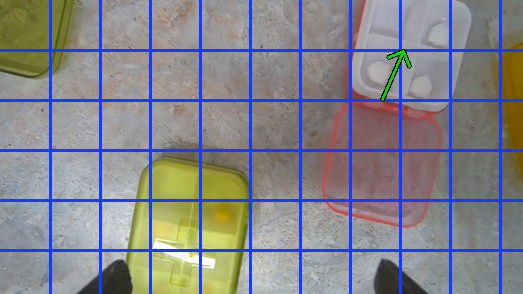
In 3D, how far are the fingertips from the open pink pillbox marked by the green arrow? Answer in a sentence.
The straight-line distance between the gripper tips and the open pink pillbox marked by the green arrow is 15.6 centimetres.

